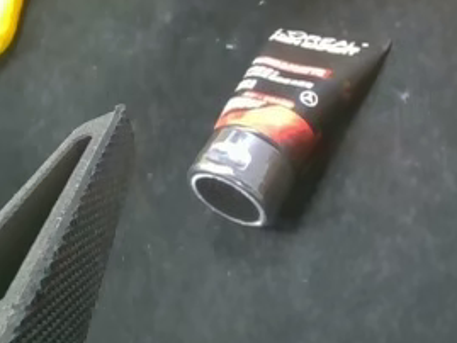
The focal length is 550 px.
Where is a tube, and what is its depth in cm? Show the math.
Position in the image: (308, 73)
Edge pixels: (215, 211), (334, 39)
Size in the image = sqrt((334 - 215)^2 + (211 - 39)^2) = 209 px
Physical size ≈ 12.0 cm
Depth = focal length * physical size / size in the image = 550 * 12.0 / 209 = 31.6 cm
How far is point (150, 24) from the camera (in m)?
0.378
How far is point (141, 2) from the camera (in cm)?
39.0
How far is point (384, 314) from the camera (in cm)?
25.6
